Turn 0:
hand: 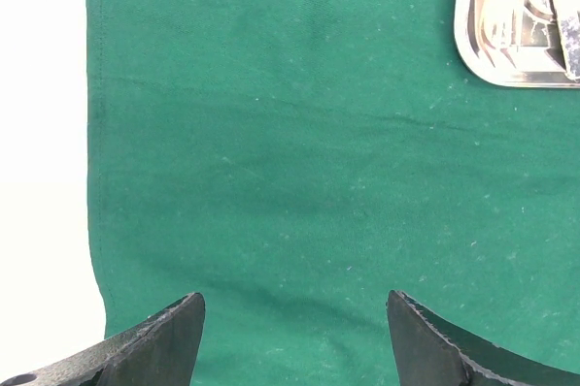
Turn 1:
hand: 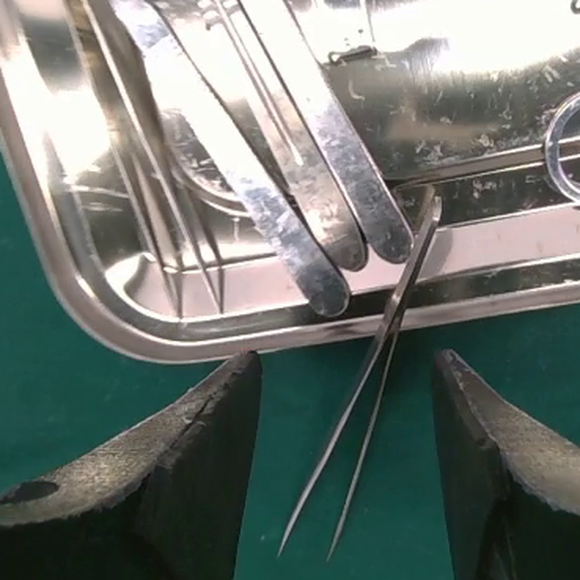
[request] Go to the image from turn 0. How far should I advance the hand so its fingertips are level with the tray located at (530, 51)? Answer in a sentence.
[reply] For the fingertips to be even with the tray located at (530, 51), the arm must advance 13.9 cm.
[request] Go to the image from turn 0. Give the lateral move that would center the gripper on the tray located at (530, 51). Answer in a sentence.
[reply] The arm's lateral step to align the jaws with the tray located at (530, 51) is 13.1 cm to the right.
